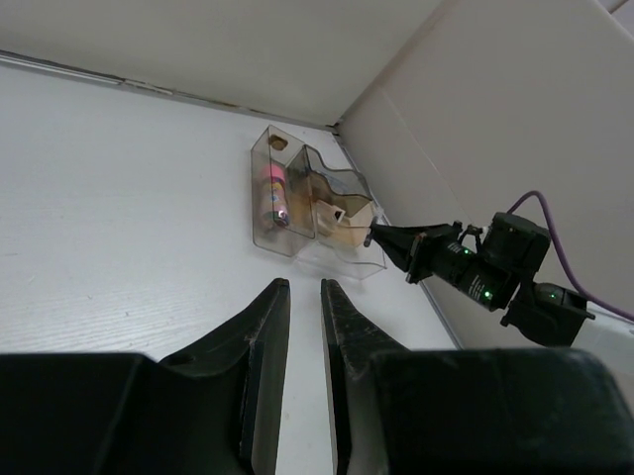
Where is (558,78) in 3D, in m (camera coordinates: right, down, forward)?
(0.446, -0.308, 0.718)

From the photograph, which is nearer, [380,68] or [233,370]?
[233,370]

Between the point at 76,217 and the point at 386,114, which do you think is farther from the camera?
the point at 386,114

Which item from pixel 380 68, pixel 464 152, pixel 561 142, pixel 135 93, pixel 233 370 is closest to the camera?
pixel 233 370

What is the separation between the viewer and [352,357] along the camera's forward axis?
7.3cm

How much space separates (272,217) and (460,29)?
1.979 ft

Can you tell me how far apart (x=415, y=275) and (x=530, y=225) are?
0.162m

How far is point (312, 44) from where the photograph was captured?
29.85 inches

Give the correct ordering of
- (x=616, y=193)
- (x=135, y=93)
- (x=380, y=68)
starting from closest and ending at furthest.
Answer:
(x=135, y=93)
(x=616, y=193)
(x=380, y=68)

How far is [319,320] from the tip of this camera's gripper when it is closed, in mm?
470

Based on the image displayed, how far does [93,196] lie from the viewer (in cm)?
47.6

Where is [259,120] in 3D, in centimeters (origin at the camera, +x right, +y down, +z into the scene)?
(-12.7, -25.8, 81.1)

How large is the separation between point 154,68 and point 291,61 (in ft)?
0.874

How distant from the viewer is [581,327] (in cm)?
43.8

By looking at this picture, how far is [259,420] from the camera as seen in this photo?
0.263 ft

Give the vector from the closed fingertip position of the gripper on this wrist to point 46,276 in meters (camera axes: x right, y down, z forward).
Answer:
(-0.276, 0.018, 0.245)

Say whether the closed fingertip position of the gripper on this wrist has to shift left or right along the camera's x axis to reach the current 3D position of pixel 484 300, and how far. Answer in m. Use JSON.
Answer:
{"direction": "right", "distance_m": 0.217}

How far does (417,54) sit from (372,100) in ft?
0.488

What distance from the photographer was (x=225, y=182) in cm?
64.3

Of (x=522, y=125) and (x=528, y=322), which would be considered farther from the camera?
(x=522, y=125)

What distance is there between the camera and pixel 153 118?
24.29 inches

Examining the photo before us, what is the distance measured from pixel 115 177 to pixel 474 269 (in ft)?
1.604

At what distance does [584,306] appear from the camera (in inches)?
17.90

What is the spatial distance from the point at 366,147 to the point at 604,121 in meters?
0.511

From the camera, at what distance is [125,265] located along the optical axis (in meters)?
0.455

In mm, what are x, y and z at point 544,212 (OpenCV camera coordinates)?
(423, -59, 726)

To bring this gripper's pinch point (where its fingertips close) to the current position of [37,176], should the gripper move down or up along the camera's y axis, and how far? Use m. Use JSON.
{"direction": "up", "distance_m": 0.094}
